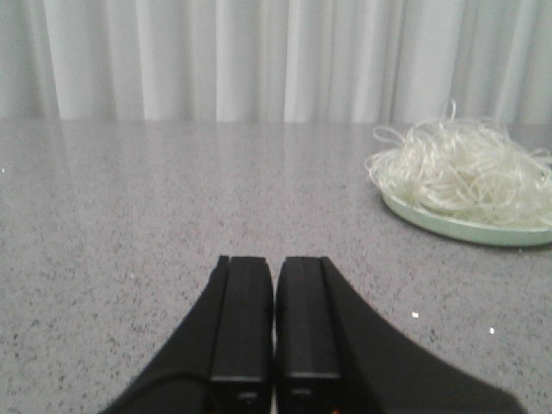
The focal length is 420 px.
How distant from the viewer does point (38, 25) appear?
0.749 m

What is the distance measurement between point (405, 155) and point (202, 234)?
8.23 inches

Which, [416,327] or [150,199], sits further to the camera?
[150,199]

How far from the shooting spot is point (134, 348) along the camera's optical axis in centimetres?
23.4

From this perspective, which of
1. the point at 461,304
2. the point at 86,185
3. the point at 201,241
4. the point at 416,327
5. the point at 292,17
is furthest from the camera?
the point at 292,17

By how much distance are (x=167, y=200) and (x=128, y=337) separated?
0.205m

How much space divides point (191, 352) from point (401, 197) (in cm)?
34.4

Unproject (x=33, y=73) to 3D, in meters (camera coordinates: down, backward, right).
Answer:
(-0.210, -0.785, -0.448)

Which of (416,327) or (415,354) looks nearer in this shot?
(415,354)

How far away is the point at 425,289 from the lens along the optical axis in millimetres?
291

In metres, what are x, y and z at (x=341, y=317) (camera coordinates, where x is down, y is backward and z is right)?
(0.025, -0.083, 0.013)

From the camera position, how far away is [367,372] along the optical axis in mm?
66

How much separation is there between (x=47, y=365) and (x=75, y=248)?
129mm

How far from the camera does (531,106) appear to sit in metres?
0.813

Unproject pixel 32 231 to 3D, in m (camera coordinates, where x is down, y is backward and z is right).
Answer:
(0.037, -0.362, -0.208)

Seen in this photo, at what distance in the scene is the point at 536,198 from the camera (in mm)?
338

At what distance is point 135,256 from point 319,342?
272 millimetres

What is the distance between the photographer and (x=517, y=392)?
211 millimetres

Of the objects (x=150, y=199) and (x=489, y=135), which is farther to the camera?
(x=150, y=199)

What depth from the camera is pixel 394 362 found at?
0.069 meters

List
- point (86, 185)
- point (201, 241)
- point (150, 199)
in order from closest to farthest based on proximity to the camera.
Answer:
1. point (201, 241)
2. point (150, 199)
3. point (86, 185)

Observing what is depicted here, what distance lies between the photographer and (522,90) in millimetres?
799

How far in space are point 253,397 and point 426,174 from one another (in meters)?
0.329
